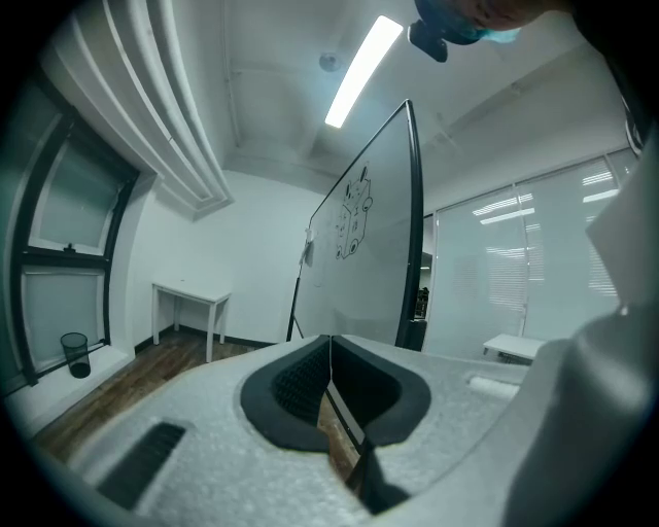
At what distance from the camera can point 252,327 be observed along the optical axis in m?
2.02

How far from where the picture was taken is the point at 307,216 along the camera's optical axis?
2374mm

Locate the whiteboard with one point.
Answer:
(370, 238)

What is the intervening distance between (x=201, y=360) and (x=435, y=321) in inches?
112.74

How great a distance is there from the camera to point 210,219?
1.91 metres

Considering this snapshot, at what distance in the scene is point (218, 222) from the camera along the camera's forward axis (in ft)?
6.41

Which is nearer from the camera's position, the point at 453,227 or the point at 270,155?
the point at 453,227

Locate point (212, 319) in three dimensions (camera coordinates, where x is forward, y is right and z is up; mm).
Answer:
(1371, -1251, -630)

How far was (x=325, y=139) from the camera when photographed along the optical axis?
2.30 meters

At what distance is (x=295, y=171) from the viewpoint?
2.46 metres

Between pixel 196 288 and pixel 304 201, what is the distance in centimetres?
196.2

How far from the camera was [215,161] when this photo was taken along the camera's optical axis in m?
1.18

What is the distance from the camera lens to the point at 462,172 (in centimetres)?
163.1

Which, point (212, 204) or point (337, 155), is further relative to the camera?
point (337, 155)

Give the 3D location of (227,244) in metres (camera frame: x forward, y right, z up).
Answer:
(1.977, -1.466, 0.231)

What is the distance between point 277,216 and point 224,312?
159.5 cm

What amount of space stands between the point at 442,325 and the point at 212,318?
2.66 meters
